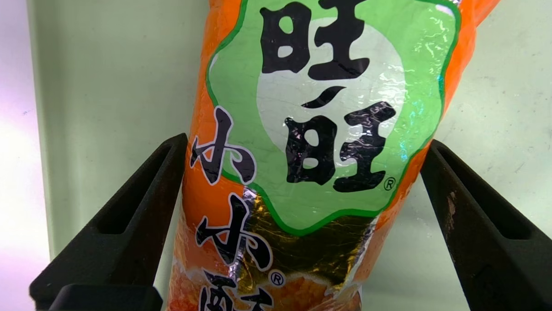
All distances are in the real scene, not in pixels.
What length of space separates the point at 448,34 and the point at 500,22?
0.061 m

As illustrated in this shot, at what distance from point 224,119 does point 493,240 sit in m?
0.076

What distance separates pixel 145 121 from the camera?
0.133 metres

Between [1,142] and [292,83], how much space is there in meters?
0.154

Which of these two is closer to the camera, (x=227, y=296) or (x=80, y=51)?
(x=227, y=296)

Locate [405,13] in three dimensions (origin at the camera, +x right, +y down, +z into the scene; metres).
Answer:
(0.032, -0.035, 0.073)

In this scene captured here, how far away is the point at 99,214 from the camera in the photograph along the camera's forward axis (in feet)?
0.251

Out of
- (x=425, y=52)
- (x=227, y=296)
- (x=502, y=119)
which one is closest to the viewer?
(x=425, y=52)

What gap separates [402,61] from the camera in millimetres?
75

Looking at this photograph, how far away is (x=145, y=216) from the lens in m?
0.079

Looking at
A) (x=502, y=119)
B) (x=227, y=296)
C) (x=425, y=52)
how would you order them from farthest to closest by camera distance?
(x=502, y=119)
(x=227, y=296)
(x=425, y=52)

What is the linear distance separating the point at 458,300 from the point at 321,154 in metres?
0.122

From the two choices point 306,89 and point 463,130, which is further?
point 463,130

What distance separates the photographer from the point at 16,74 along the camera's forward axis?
134 millimetres

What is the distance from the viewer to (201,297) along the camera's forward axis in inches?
4.01

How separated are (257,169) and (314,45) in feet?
0.120

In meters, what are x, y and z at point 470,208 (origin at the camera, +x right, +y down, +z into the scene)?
(0.053, 0.014, 0.081)

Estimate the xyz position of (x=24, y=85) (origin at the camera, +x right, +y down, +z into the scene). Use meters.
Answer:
(-0.116, -0.032, 0.135)

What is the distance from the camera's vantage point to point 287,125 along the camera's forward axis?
8.0cm

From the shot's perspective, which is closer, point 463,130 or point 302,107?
point 302,107

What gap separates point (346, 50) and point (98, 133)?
11.8cm

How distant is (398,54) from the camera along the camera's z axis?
0.075m

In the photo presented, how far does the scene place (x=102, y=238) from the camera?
6.9cm
